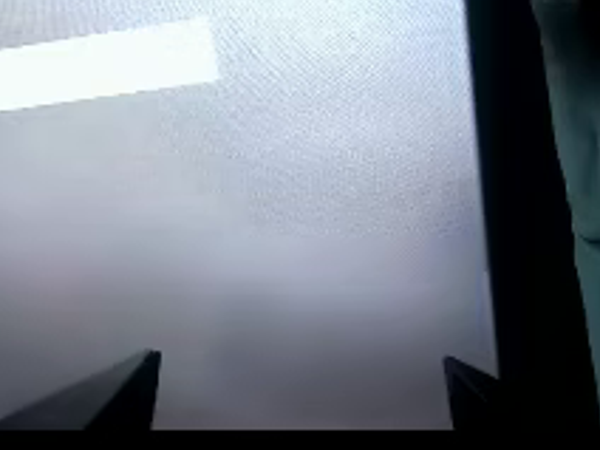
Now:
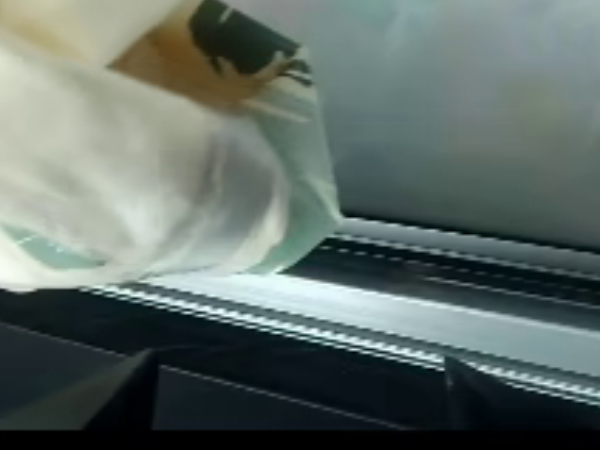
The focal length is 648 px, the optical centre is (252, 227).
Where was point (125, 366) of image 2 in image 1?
on the gripper
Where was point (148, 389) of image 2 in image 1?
on the gripper
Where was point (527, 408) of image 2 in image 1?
on the gripper
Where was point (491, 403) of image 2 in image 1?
on the gripper
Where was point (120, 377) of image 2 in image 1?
on the gripper
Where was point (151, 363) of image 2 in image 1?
on the gripper
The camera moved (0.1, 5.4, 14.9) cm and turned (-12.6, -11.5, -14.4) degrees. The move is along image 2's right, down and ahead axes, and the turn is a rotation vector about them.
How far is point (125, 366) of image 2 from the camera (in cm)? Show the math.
In image 1: it moves with the camera, so can't triangulate
Depth by eye ≈ 15.0 cm
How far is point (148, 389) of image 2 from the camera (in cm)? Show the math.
In image 1: it moves with the camera, so can't triangulate
Depth by eye ≈ 15.6 cm
